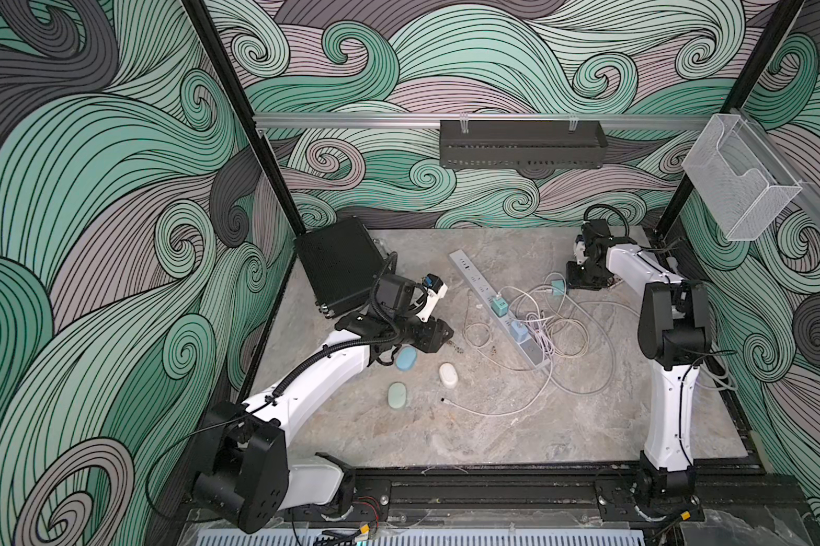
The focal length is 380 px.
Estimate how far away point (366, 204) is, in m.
1.21
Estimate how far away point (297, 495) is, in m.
0.54
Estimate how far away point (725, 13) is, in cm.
79.7
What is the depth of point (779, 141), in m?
0.82
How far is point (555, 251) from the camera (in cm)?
117.8
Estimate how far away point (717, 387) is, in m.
0.90
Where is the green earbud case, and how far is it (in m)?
(398, 392), 0.875 m
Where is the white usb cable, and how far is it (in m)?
(513, 368), 0.933 m
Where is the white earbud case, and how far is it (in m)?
(448, 374), 0.902 m
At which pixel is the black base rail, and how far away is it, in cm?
(607, 491), 75.2 cm
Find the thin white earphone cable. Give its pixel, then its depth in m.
(464, 325), 1.007 m
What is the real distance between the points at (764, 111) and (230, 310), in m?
1.32
